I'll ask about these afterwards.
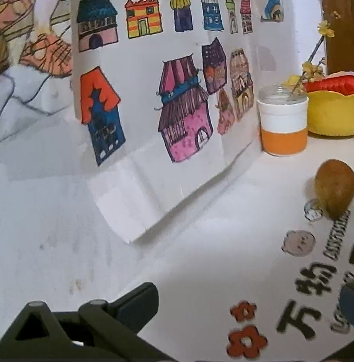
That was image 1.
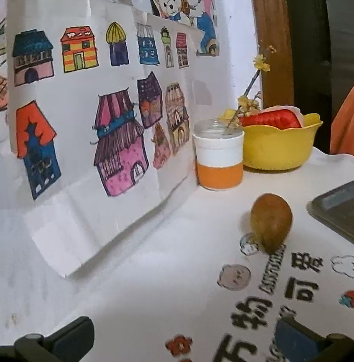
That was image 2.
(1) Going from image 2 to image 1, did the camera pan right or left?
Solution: left
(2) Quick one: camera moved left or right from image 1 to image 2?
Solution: right
